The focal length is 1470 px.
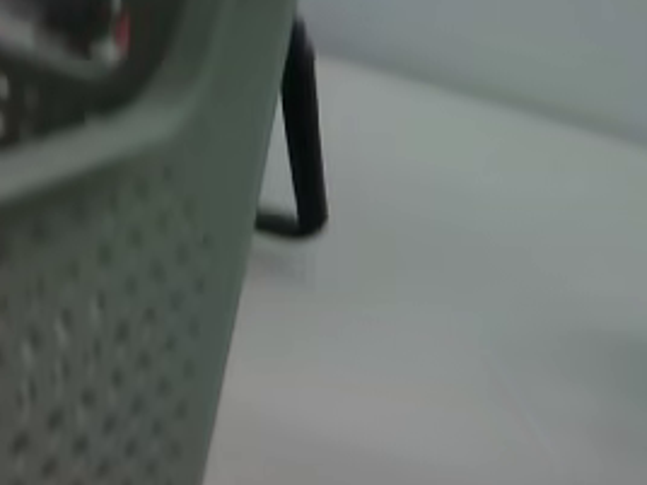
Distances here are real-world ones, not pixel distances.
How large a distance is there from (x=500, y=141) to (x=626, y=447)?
347 mm

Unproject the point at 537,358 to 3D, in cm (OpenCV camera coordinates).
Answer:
(8.2, 4.5, 56.6)

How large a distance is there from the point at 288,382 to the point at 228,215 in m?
0.207

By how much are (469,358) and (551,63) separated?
1.251 feet

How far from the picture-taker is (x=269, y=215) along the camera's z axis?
1.957ft

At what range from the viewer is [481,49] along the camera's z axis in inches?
35.97

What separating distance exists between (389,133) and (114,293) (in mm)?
537

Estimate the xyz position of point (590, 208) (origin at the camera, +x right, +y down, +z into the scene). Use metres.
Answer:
(0.136, -0.017, 0.741)

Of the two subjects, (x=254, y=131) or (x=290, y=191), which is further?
(x=290, y=191)

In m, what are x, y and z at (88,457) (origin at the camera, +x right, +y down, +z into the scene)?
(-0.045, 0.041, 0.293)

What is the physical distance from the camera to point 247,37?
29.2 centimetres

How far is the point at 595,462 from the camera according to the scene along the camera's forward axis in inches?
19.58

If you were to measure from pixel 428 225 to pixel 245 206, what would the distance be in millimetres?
363

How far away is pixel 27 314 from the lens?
0.841 feet

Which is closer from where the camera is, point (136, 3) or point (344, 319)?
point (136, 3)

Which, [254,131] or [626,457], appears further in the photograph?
[626,457]

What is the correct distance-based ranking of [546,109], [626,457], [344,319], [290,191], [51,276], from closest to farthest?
[51,276]
[626,457]
[344,319]
[290,191]
[546,109]

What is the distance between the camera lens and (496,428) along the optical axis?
20.05 inches

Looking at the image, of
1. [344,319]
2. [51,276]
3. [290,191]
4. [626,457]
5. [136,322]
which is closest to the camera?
[51,276]

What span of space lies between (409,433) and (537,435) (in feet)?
0.154

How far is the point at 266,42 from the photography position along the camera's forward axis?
0.307m

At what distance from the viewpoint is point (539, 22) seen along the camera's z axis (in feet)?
2.928

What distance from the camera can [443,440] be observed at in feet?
1.630
